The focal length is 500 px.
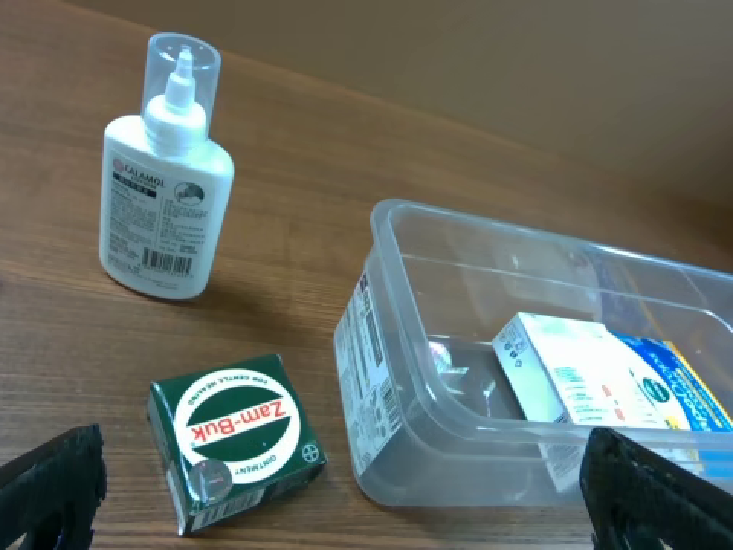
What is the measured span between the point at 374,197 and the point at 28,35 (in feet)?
1.10

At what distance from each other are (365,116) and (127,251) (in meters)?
0.37

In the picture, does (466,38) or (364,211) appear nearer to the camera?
(364,211)

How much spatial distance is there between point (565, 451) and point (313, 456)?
11.0 centimetres

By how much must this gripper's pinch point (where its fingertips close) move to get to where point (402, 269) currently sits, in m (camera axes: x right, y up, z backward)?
(0.021, 0.036, -0.128)

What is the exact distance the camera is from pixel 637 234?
605 millimetres

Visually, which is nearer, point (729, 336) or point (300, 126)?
point (729, 336)

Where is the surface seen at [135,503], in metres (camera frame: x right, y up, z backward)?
(-0.097, -0.096, -0.202)

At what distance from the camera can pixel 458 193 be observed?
50.8 cm

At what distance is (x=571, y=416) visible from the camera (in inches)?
10.97

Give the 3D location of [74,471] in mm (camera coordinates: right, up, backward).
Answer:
(-51, -34, -83)

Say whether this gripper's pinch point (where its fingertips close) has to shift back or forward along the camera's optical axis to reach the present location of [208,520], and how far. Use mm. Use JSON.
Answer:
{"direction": "forward", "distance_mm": 104}

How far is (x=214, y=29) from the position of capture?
52.7cm

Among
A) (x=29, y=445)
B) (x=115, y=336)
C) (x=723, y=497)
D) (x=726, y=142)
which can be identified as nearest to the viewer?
(x=723, y=497)

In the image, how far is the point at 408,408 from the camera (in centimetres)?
19.5

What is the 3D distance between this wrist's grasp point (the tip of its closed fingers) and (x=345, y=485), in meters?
0.17

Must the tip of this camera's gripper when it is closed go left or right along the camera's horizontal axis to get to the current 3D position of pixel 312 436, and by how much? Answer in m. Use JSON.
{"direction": "left", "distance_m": 0.020}

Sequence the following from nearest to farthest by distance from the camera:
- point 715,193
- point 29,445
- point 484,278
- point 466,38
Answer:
point 29,445
point 484,278
point 466,38
point 715,193

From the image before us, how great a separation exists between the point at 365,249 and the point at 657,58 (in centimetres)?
49.4

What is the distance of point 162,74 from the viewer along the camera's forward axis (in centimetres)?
20.9

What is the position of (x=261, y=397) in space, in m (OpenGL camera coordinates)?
(-0.049, -0.057, -0.228)

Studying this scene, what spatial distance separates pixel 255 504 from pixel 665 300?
1.035 feet

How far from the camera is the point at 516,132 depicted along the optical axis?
0.67m

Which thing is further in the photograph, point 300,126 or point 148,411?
point 300,126

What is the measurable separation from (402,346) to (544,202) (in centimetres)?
42.5

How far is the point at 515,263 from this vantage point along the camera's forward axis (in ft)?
1.00

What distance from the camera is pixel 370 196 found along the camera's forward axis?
44.3cm
